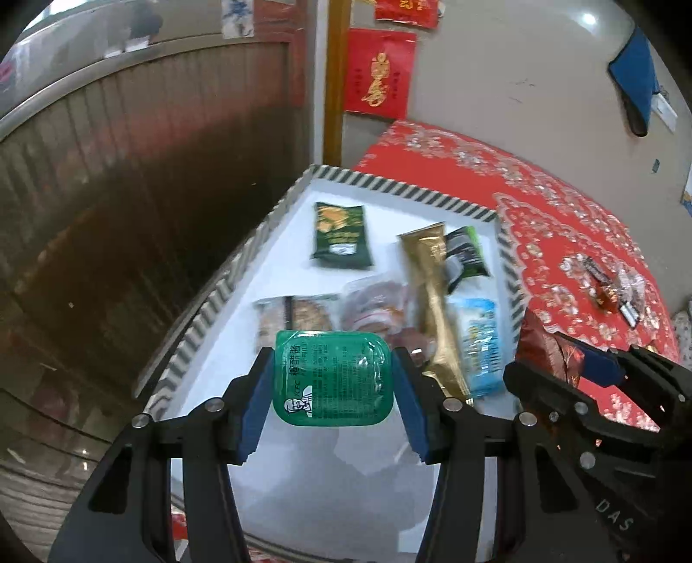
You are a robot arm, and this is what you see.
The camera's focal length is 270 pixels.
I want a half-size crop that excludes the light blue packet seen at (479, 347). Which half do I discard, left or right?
right
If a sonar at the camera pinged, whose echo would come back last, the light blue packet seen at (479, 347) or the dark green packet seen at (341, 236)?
the dark green packet
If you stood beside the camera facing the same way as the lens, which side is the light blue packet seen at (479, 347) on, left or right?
right
